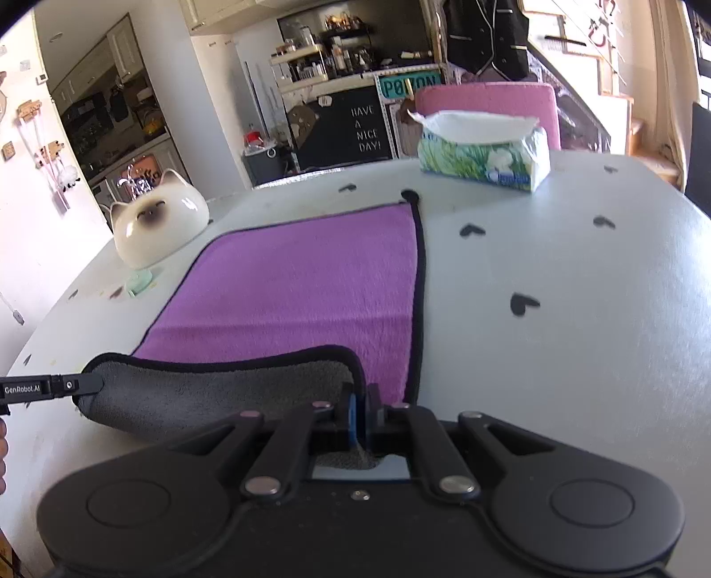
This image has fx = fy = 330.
Need depth of pixel x=185, y=174 from the camera. Tell me briefly.
=> Its depth is about 200.7 cm.
camera to pixel x=499, y=282 distance pls
Tell me briefly.
=> Its depth is about 25.3 cm.
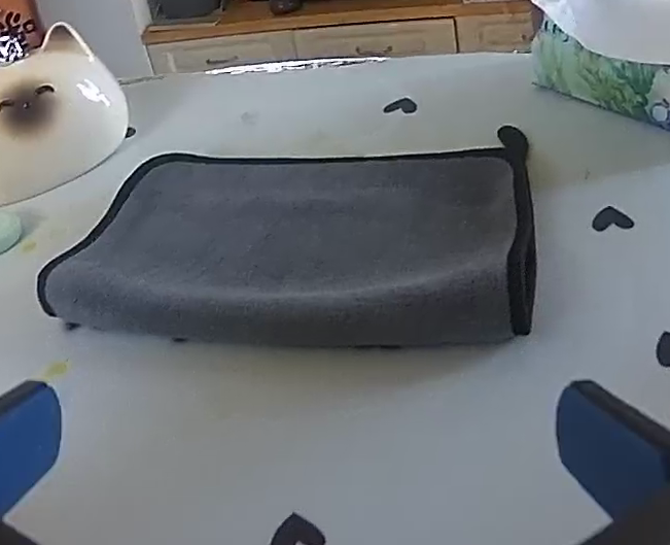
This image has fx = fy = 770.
Need depth of pixel x=222, y=421 from the camera. Tell me briefly.
=> Its depth is about 38.9 cm.
camera to pixel x=584, y=176 distance pls
Tell me briefly.
=> Its depth is about 49.6 cm.
